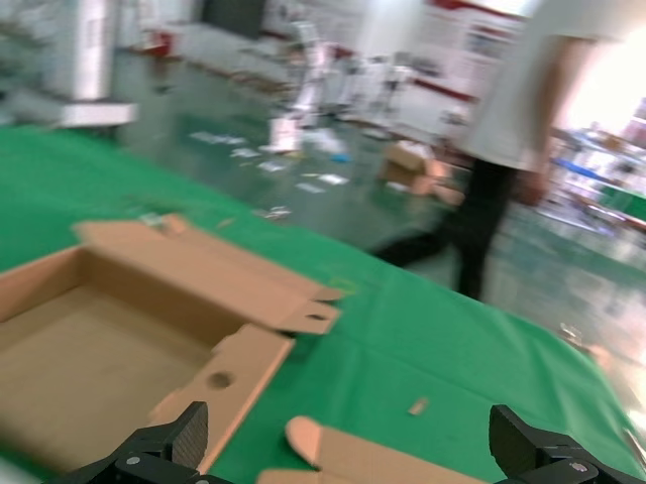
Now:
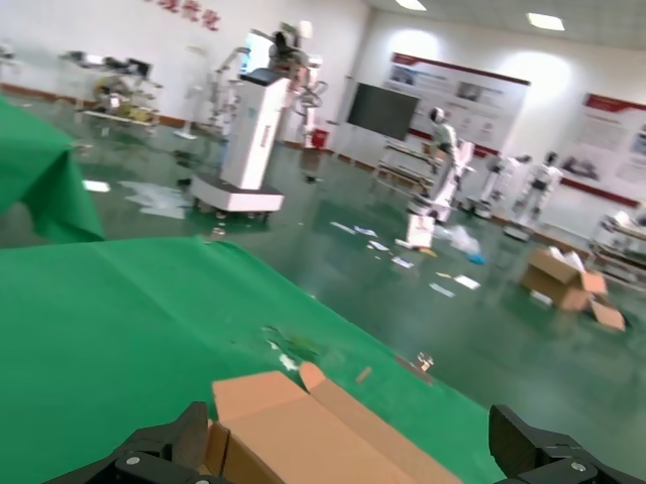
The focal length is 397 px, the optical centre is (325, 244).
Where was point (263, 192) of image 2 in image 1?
[104, 102]
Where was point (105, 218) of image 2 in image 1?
out of view
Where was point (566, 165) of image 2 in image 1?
[414, 64]
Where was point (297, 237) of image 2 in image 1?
[155, 151]
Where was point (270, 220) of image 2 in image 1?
[118, 136]
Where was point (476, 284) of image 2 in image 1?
[340, 181]
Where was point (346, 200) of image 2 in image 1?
[205, 110]
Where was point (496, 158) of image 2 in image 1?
[350, 60]
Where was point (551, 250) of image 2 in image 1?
[401, 143]
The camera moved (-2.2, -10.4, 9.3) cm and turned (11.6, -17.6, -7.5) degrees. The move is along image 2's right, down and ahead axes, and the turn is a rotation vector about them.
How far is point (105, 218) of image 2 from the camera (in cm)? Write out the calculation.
In image 1: out of view, so can't triangulate
Depth ≈ 249.7 cm
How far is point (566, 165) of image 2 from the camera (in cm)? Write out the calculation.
In image 1: (414, 64)
Lens distortion: small
Without the rotation = (414, 64) rotated by (-11.6, 17.6, 7.5) degrees = (565, 159)
Parallax in y = 159 - 165 = -6 px, too small to triangulate
Depth ≈ 569.6 cm
